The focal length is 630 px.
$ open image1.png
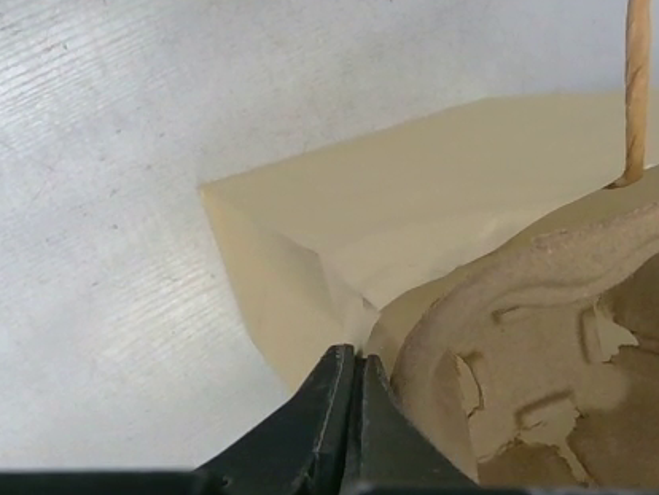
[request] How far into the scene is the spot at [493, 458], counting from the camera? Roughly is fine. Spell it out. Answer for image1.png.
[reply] Nineteen centimetres
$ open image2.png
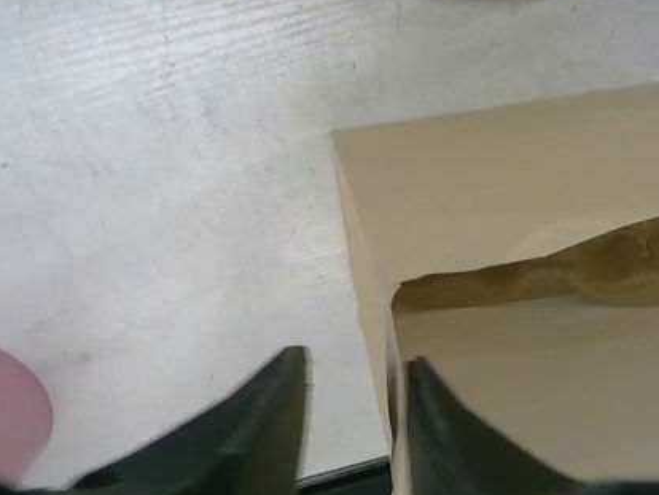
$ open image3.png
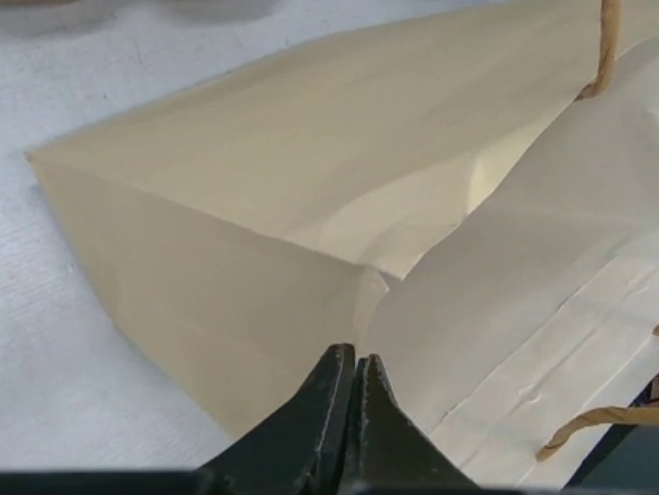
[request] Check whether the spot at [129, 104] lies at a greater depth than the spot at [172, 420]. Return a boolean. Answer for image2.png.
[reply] False
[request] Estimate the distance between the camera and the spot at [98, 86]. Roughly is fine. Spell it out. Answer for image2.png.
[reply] Thirty-seven centimetres
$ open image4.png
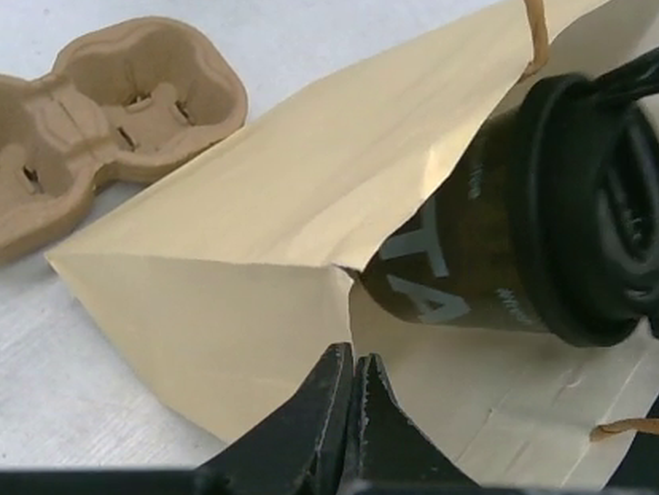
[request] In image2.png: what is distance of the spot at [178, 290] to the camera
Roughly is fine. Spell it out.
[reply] Forty-one centimetres
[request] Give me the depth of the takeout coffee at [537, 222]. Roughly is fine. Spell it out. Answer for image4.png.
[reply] Seventeen centimetres
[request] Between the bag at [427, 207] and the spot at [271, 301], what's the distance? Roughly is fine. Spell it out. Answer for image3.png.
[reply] Six centimetres
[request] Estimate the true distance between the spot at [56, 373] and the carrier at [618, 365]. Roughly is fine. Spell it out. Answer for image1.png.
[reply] Thirty-two centimetres
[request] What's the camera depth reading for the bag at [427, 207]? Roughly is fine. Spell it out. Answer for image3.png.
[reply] Fifteen centimetres
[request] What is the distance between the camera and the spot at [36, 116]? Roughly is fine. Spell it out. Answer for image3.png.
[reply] Thirty-eight centimetres
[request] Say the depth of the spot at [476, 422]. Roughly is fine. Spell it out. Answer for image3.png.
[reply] Twenty-eight centimetres
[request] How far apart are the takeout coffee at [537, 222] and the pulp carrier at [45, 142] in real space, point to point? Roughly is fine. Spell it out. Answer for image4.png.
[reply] Thirty centimetres
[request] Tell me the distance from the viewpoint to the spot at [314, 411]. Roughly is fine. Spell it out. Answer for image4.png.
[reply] Ten centimetres
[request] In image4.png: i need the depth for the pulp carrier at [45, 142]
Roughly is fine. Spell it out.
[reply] Thirty-eight centimetres
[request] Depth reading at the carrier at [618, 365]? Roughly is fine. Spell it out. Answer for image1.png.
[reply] Eighteen centimetres
